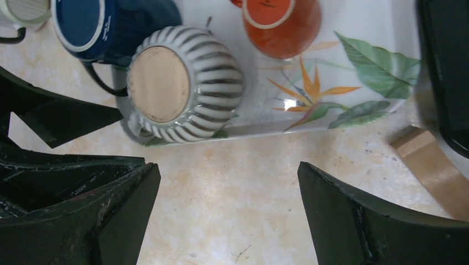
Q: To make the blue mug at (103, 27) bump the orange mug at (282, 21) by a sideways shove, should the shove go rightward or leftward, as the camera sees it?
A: rightward
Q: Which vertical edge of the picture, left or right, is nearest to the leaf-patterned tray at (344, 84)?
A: right
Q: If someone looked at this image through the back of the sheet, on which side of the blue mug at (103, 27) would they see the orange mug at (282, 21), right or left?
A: left
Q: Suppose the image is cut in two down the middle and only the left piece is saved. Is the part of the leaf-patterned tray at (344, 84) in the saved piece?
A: no
